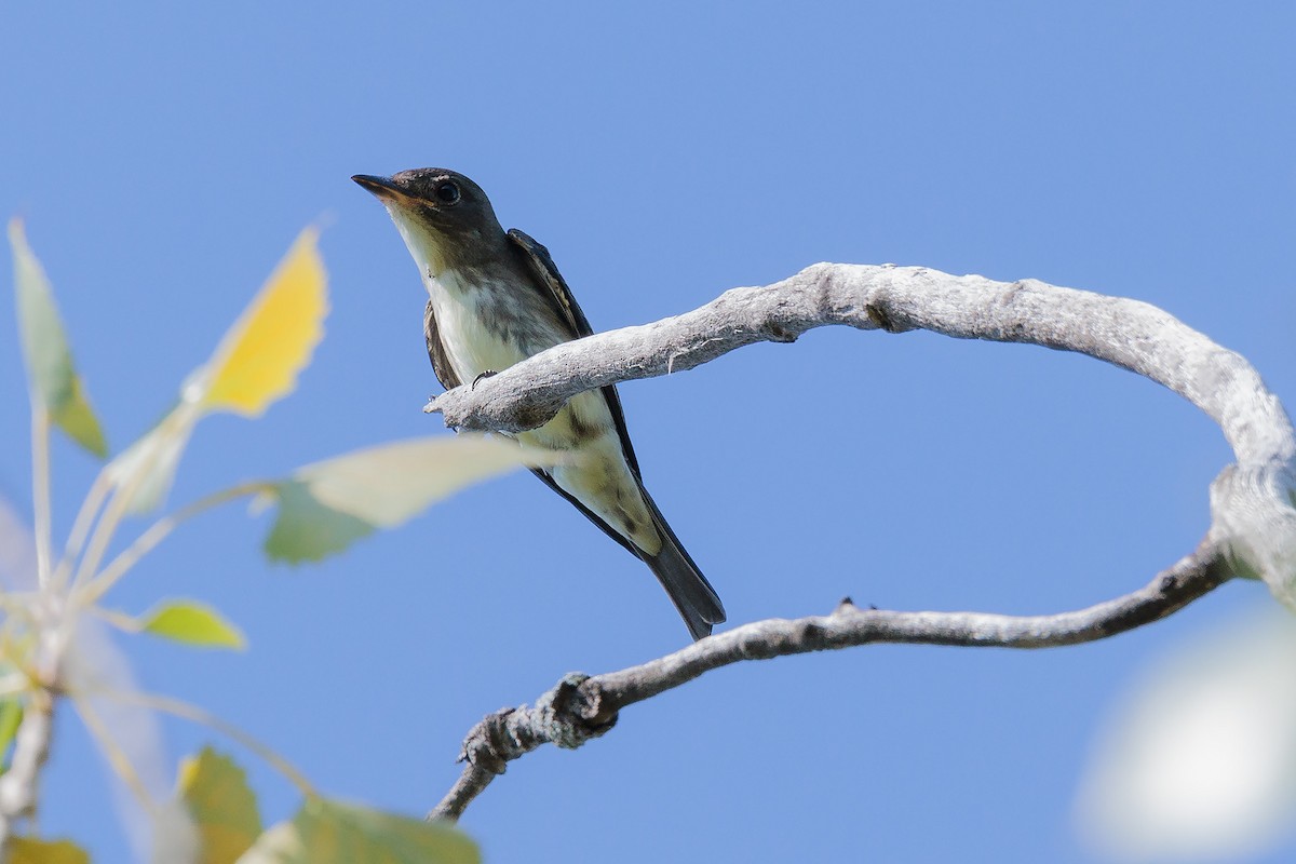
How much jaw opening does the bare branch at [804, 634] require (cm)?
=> 1.0 centimetres
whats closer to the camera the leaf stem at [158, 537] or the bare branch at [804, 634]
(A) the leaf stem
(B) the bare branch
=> (A)
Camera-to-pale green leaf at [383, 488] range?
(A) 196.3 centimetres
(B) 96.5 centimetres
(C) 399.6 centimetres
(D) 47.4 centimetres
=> (D)
